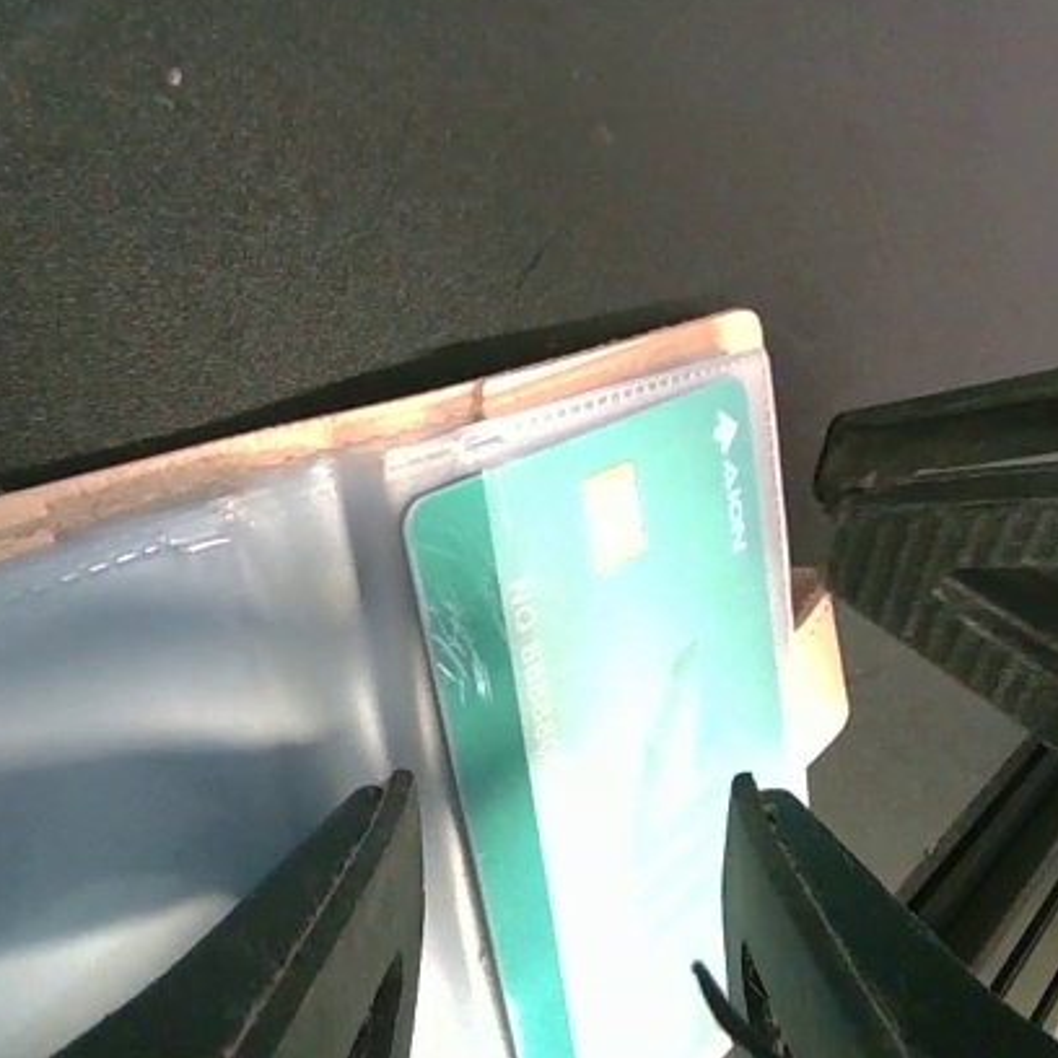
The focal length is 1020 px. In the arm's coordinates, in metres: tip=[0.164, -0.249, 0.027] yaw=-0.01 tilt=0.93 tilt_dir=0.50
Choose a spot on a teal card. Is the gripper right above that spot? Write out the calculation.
Teal card: at (592, 571)
Going straight down, the gripper lands at: (476, 806)
Offset right in the image: about 0.015 m
Offset up in the image: about 0.023 m
Image right, in the arm's axes = (cos(yaw), sin(yaw)) = (cos(-0.01), sin(-0.01)) = (1.000, -0.010)
Image up, in the arm's axes = (-sin(yaw), cos(yaw)) = (0.010, 1.000)
Move = offset right * image right + offset up * image up = 0.015 * (1.000, -0.010) + 0.023 * (0.010, 1.000) = (0.015, 0.023) m
Target = tip + move = (0.164, -0.249) + (0.015, 0.023) = (0.179, -0.226) m
Distance to move = sqrt(0.015^2 + 0.023^2) = 0.027 m
Lined up (within 0.02 m)? 0.027 >= 0.02, so no
